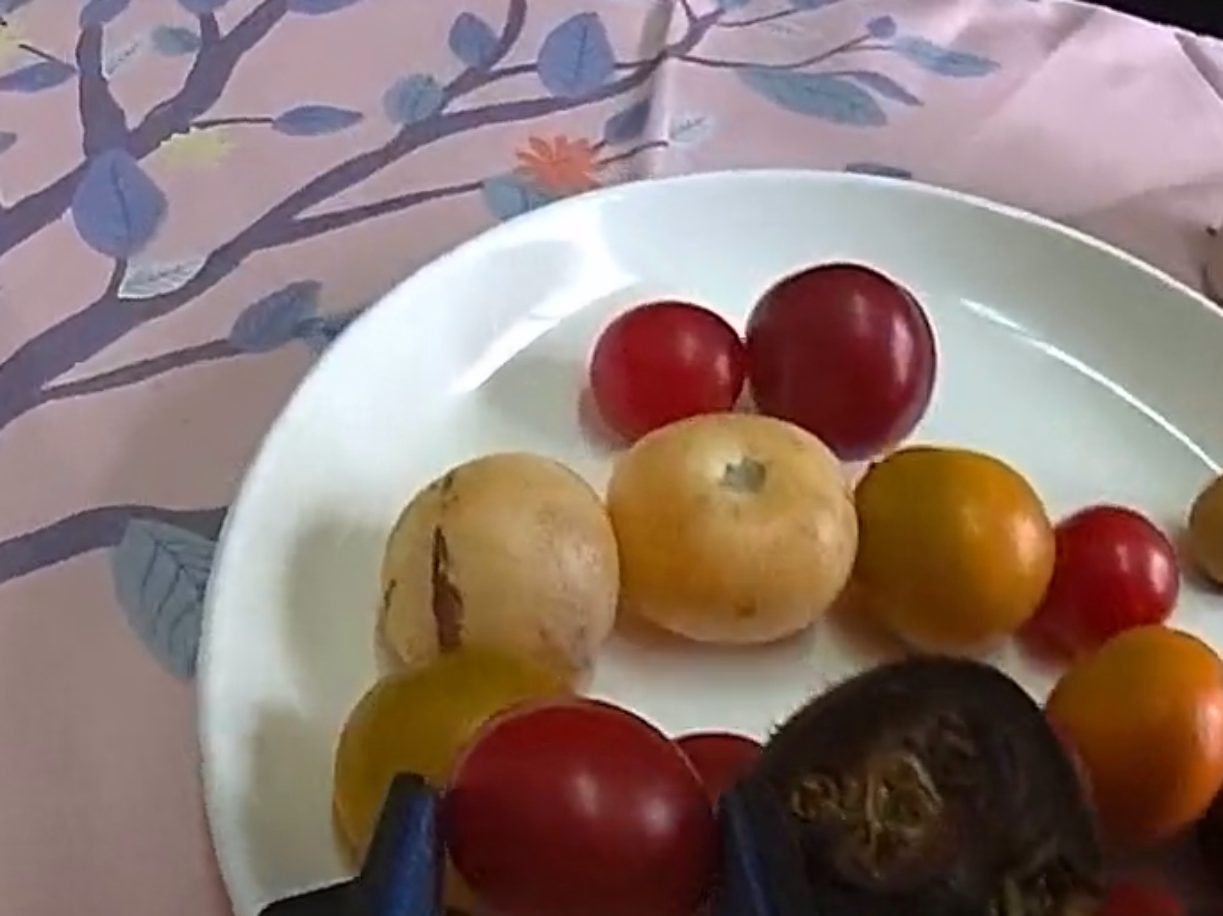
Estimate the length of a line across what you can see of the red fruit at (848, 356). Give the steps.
Actual size ≈ 3.9 cm
Endpoints: (757, 306), (927, 401)
Apparent size = √((927 − 757)² + (401 − 306)²) = 195 px
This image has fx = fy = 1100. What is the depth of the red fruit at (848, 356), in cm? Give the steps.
Distance from the camera = focal length × actual size ÷ apparent size = 1100 × 3.9 ÷ 195 = 22.0 cm
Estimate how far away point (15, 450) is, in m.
0.218
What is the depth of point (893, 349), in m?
0.207
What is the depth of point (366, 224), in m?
0.283
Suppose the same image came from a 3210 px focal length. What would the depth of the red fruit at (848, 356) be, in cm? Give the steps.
Distance from the camera = focal length × actual size ÷ apparent size = 3210 × 3.9 ÷ 195 = 64.2 cm
